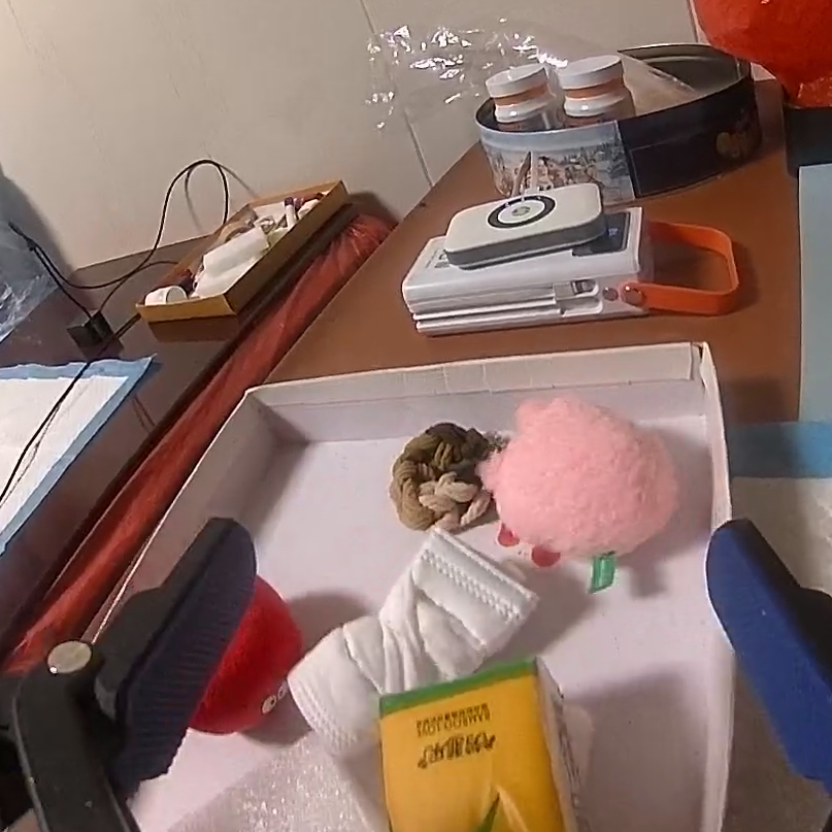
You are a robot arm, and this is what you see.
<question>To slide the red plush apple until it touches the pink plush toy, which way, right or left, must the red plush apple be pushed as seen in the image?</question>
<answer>right</answer>
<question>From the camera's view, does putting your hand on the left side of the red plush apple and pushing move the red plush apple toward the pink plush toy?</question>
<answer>yes</answer>
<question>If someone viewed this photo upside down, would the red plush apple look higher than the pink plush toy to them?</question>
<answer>yes</answer>
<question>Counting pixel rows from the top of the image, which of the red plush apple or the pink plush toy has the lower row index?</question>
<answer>the pink plush toy</answer>
